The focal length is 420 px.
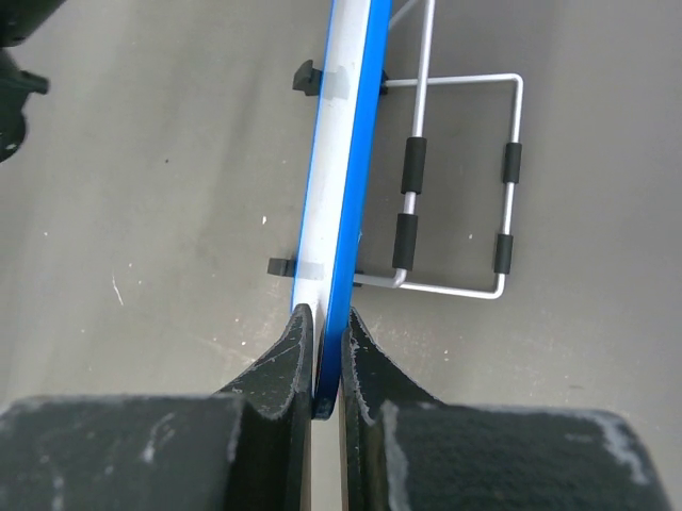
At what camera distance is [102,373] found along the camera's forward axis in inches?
16.22

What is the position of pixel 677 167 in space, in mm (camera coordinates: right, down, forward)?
(203, -55, 249)

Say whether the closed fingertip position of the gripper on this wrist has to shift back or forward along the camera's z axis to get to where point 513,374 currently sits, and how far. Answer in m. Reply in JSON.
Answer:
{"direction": "forward", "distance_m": 0.129}

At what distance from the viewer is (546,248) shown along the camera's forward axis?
0.896 ft

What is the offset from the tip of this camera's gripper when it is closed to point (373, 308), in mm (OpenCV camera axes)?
(28, 17, 165)

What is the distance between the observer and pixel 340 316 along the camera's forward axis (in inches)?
4.60

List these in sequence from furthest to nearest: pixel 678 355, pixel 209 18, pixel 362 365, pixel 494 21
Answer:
1. pixel 209 18
2. pixel 494 21
3. pixel 678 355
4. pixel 362 365

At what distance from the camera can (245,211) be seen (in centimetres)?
35.7

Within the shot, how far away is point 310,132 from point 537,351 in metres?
0.23

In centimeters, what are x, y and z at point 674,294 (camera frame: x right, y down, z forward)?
(20.0, 2.1, 24.8)

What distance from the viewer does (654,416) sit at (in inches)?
9.81

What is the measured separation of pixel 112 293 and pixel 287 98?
10.03 inches

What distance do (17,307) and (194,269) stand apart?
248mm

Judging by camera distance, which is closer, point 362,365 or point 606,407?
point 362,365

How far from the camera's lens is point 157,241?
39.1 cm

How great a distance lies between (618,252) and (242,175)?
28.5cm

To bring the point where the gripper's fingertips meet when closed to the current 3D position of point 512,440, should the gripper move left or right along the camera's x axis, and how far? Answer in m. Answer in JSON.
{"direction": "right", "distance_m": 0.017}

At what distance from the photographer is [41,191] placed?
45.2cm

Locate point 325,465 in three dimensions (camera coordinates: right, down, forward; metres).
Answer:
(-0.003, 0.041, 0.083)

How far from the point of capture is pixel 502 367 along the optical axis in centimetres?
28.1

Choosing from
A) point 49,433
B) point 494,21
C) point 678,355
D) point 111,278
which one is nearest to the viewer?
point 49,433

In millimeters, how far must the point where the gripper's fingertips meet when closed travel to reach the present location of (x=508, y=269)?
174

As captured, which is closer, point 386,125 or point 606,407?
point 606,407

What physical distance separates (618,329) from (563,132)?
0.428 ft

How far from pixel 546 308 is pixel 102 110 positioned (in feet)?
1.46

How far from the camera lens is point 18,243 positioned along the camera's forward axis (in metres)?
0.46

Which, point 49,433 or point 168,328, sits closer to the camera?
point 49,433
